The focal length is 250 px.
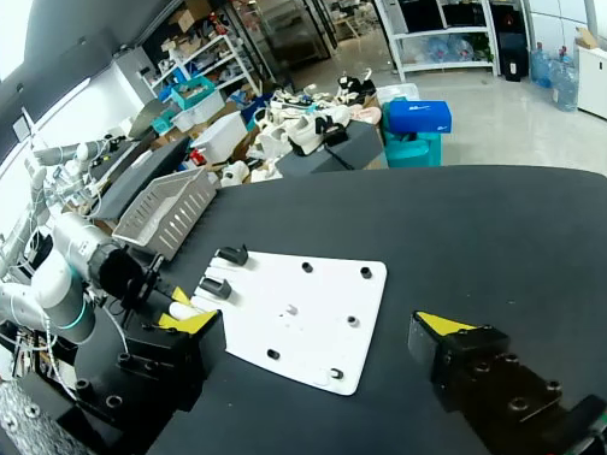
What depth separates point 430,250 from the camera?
0.913 feet

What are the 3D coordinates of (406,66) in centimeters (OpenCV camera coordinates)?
(118.2, -189.0, 236.4)

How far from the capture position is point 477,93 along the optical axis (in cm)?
173.3

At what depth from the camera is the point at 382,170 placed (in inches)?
16.16

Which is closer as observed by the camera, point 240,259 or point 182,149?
point 240,259

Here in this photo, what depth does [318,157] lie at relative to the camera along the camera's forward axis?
2.563ft

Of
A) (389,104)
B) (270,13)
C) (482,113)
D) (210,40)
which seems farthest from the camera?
(270,13)

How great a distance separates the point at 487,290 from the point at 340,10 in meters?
6.097

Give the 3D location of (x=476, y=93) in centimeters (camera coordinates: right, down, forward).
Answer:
(161.2, -126.9, 173.5)

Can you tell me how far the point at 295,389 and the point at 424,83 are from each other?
115.01 inches

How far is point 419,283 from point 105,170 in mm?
4351

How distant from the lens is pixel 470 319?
20.6cm

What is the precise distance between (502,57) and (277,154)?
267.6cm

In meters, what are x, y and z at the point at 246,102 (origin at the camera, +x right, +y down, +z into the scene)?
(-0.839, -1.774, 3.260)

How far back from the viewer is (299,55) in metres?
4.382

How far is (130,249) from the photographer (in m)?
0.684

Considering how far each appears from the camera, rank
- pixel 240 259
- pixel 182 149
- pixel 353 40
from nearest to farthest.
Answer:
1. pixel 240 259
2. pixel 182 149
3. pixel 353 40

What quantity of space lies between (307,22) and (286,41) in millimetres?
624

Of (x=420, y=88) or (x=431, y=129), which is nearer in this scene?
(x=431, y=129)

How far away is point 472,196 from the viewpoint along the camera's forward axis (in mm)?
295

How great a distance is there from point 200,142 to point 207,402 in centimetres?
180.8

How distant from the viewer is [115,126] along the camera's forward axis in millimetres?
3359

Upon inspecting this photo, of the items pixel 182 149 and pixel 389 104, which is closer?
pixel 389 104
